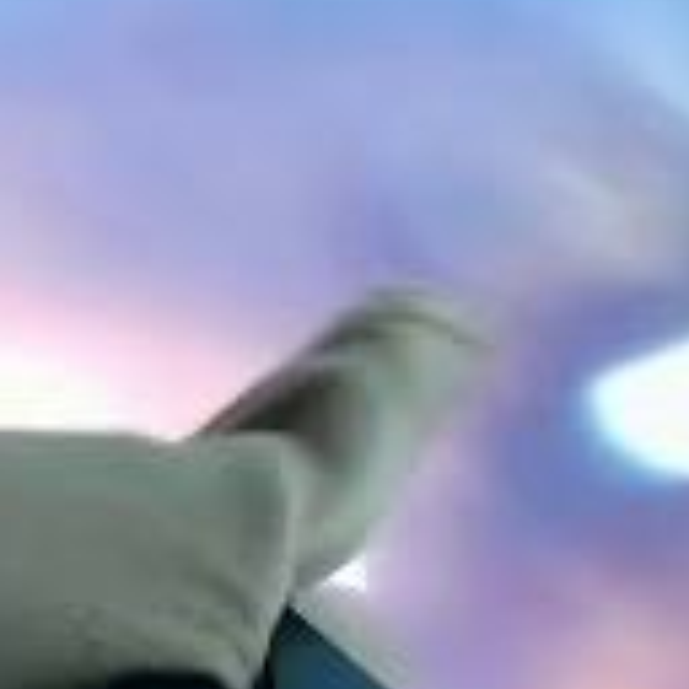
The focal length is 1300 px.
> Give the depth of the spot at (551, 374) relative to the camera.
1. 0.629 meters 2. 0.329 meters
1. 0.629 meters
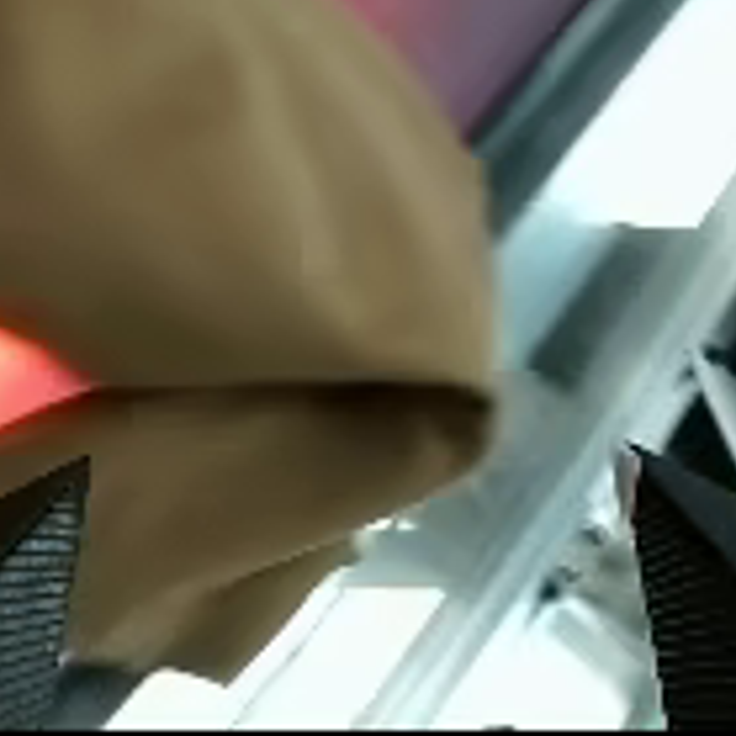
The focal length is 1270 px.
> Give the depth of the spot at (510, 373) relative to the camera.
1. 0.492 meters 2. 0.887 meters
1. 0.492 meters
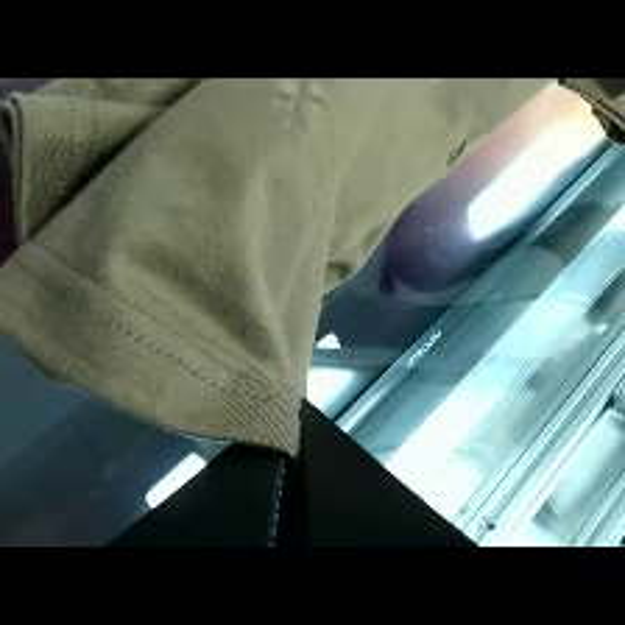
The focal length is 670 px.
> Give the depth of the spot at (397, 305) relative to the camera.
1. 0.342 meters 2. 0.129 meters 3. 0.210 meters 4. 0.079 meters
1. 0.342 meters
